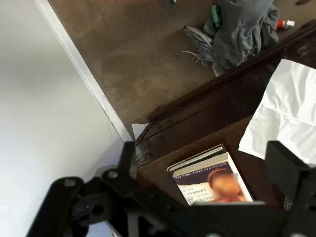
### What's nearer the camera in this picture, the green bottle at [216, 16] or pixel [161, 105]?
the green bottle at [216, 16]

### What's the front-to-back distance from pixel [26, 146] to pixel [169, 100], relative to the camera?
approximately 486 mm

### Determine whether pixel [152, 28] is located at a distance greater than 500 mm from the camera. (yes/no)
yes

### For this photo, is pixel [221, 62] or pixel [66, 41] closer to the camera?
pixel [221, 62]

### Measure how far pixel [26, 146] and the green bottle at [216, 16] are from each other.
approximately 957 mm

